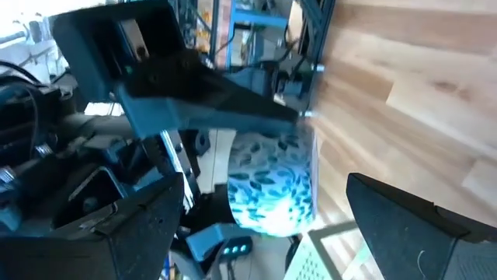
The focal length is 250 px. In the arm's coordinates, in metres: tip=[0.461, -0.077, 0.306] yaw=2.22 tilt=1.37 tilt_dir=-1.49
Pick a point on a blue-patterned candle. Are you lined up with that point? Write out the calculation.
Blue-patterned candle: pixel (271, 183)
Spot straight below the gripper: (273, 186)
Offset right in the image ≈ 0.001 m
Offset up in the image ≈ 0.002 m
Image right, in the arm's axes = (cos(yaw), sin(yaw)) = (cos(2.22), sin(2.22)) = (-0.605, 0.797)
Image up, in the arm's axes = (-sin(yaw), cos(yaw)) = (-0.797, -0.605)
Move = offset right * image right + offset up * image up = 0.001 * (-0.605, 0.797) + 0.002 * (-0.797, -0.605) = (-0.002, 0.000) m
Goal = tip + move = (0.461, -0.077) + (-0.002, 0.000) = (0.459, -0.077) m
Distance to move = sqrt((-0.002)^2 + 0.000^2) = 0.002 m
Lined up (within 0.02 m)? 0.002 < 0.02, so yes
